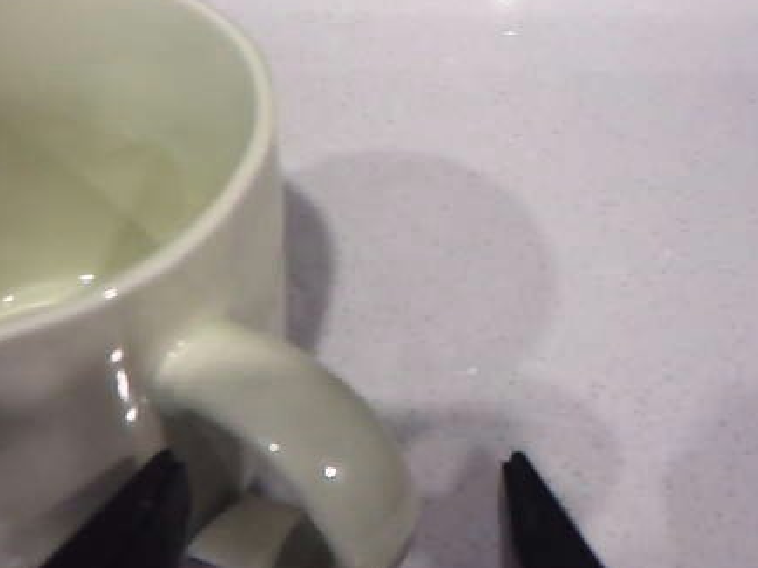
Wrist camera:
Operator: Which way must you shift to be aligned with the mug: left or right?
Robot: Left
Operator: How far ahead of your fingertips is the mug, counting only the way the gripper faces? A rough figure will do. Spell it out.
Robot: Eight centimetres
